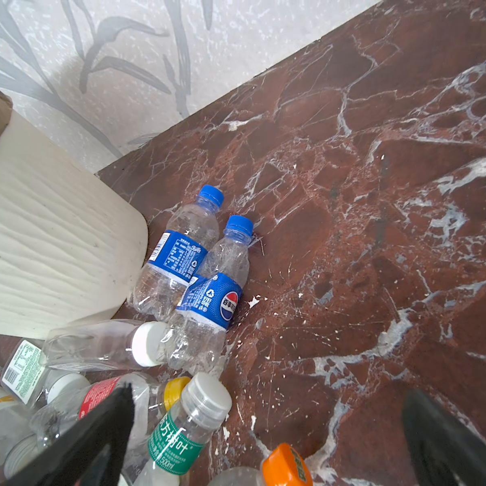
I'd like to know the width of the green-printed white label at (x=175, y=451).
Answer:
Edge to edge, the green-printed white label at (x=175, y=451) spans 3.8 cm.
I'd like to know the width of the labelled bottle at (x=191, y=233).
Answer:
Edge to edge, the labelled bottle at (x=191, y=233) spans 5.2 cm.
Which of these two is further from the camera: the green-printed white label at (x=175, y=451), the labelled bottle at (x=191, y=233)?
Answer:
Of the two, the green-printed white label at (x=175, y=451) and the labelled bottle at (x=191, y=233), the farther is the labelled bottle.
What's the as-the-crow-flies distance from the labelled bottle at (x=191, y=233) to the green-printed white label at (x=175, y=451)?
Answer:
In the real scene, the labelled bottle at (x=191, y=233) and the green-printed white label at (x=175, y=451) are separated by 18.8 cm, point to point.
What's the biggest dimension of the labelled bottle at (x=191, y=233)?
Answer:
Based on the photo, the length of the labelled bottle at (x=191, y=233) is estimated at 15.8 cm.
